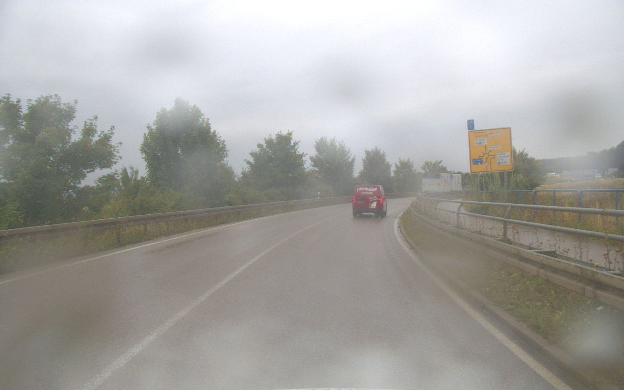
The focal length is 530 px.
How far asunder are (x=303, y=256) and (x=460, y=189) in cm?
3873

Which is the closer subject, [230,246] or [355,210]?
[230,246]

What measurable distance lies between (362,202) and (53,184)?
18524mm

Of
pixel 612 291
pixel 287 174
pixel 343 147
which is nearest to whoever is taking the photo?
pixel 612 291

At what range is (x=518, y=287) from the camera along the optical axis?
23.9 feet

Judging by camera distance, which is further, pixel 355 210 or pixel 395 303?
pixel 355 210

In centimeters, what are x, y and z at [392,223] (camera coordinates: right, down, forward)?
(401, 133, 2628)

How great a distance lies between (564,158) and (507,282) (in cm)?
4315

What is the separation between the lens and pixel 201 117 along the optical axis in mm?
32474

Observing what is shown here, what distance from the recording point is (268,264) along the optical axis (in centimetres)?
1123

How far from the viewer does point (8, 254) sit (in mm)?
10326

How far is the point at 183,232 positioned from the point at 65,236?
759cm

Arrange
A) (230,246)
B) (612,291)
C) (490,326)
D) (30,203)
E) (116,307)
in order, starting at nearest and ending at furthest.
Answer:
(612,291)
(490,326)
(116,307)
(230,246)
(30,203)

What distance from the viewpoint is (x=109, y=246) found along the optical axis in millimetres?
14168

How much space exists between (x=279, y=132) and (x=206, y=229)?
103 feet

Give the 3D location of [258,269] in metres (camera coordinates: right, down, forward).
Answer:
(-1.06, 1.40, 10.54)

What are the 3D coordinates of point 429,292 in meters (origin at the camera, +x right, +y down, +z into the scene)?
(1.84, 1.44, 8.27)

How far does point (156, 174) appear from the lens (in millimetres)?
31596

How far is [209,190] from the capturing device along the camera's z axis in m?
31.1

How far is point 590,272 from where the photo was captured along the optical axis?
5.42 m

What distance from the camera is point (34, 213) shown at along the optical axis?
19732 mm

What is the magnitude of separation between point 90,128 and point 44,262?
31.2 feet

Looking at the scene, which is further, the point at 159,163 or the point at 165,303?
the point at 159,163
